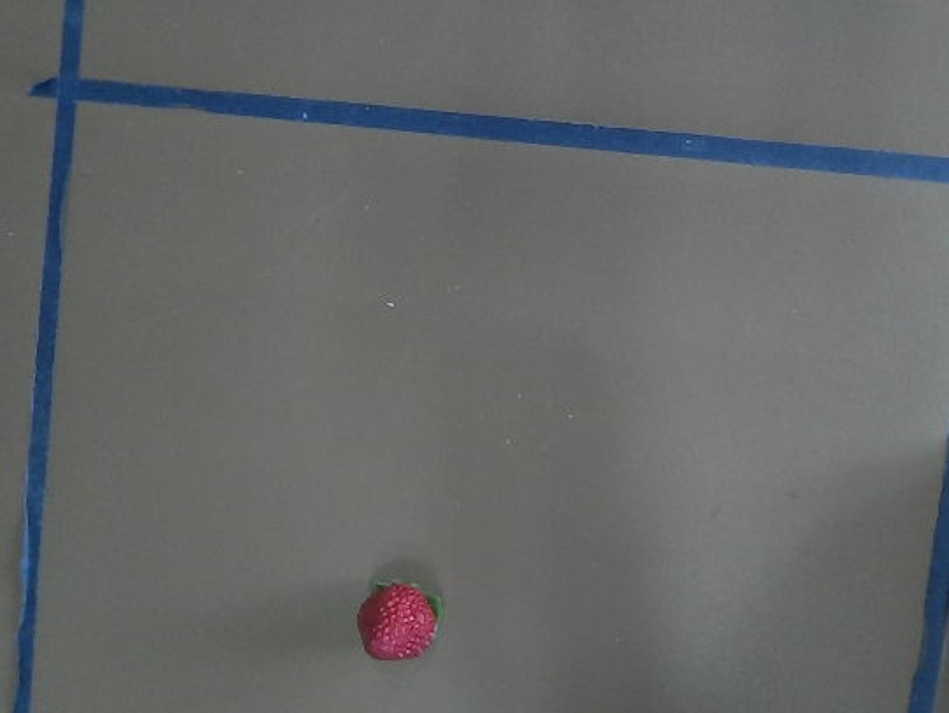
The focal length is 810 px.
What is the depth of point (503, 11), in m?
0.336
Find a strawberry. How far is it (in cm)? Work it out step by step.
Position in the image: (398, 617)
Opposite edges: (358, 621), (436, 621)
Size in pixels = 436 - 358 = 78 px
Physical size ~ 3.2 cm
Depth = focal length * physical size / size in pixels = 810 * 3.2 / 78 = 33.2 cm
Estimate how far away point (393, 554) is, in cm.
35.4
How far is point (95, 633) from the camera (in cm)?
37.2
